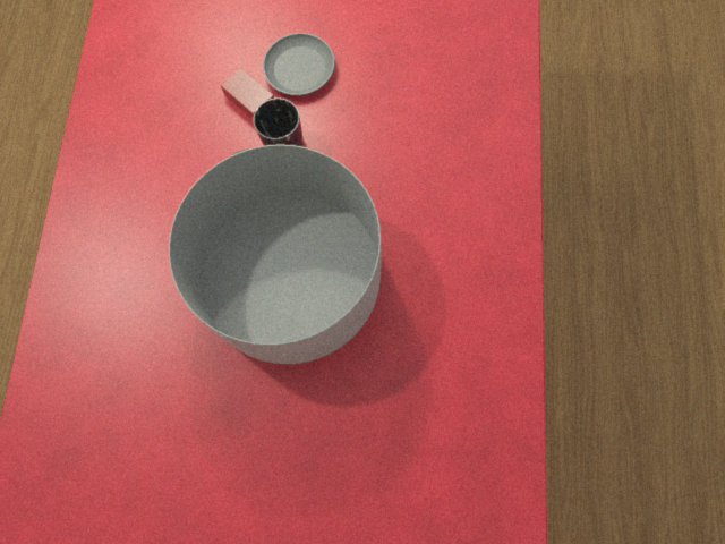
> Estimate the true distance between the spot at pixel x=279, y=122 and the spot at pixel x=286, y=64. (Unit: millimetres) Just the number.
100
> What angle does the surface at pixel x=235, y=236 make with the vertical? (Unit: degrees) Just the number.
90
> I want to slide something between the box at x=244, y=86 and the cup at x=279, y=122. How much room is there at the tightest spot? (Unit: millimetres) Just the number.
22
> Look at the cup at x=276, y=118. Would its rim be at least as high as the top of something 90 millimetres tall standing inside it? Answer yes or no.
No.
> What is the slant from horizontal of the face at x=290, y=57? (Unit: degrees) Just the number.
0
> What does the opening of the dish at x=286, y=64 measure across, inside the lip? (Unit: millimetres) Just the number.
98
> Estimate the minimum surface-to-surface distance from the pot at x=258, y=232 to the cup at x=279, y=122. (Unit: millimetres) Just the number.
44
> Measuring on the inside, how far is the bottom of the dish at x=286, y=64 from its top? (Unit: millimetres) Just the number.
12
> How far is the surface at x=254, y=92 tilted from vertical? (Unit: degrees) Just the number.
90
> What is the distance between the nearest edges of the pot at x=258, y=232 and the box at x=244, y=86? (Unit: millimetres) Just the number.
113
